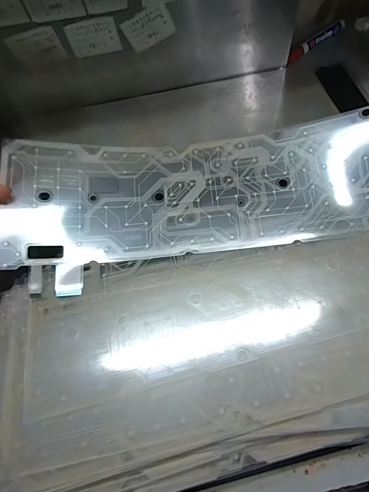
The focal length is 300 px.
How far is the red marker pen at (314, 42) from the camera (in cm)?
47.4
